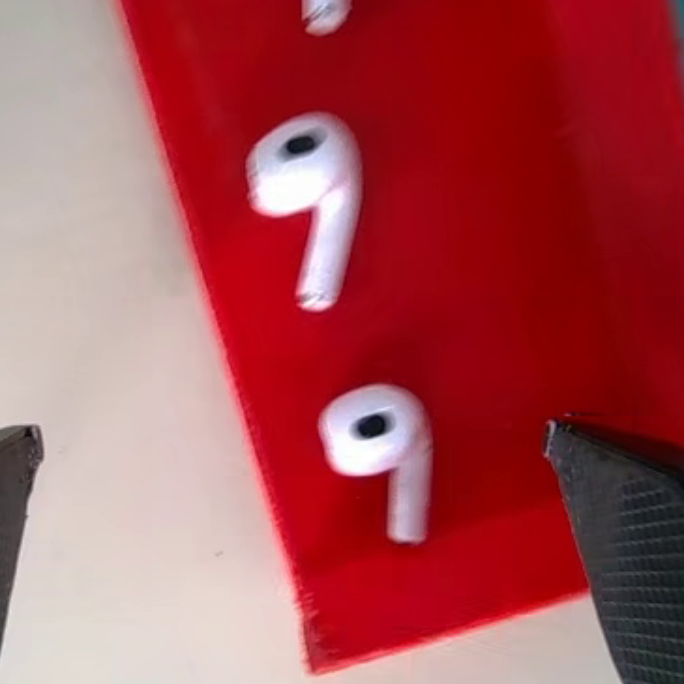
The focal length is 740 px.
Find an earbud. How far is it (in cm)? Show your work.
Pixel: (373, 428)
Edge pixels: (363, 389), (406, 545)
Size in the image = √((406 - 363)² + (545 - 389)²) = 162 px
True size ≈ 3.0 cm
Depth = focal length · true size / size in the image = 740 · 3.0 / 162 = 13.7 cm
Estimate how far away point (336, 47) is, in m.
0.141
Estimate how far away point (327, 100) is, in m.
0.141
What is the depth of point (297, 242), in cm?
14.3
